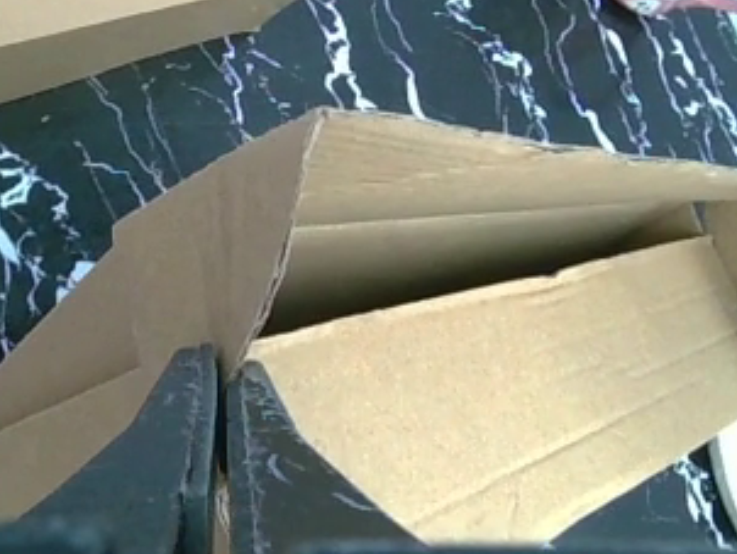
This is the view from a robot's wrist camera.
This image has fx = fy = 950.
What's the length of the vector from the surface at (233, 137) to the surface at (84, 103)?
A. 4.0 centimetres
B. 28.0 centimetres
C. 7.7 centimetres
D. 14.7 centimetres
C.
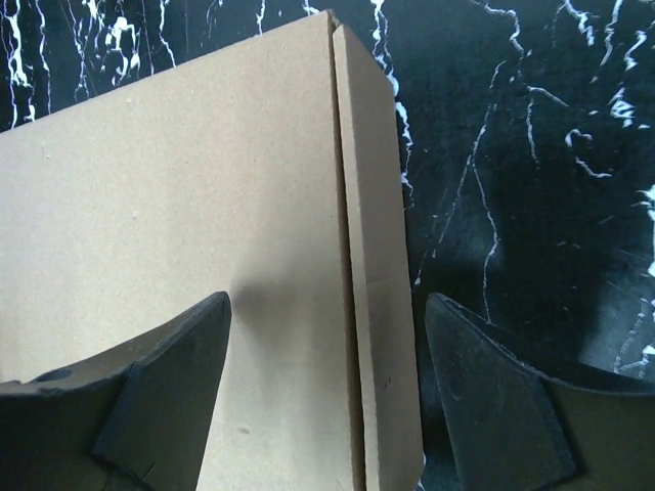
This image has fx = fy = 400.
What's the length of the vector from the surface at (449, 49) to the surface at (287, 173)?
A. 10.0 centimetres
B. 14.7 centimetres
A.
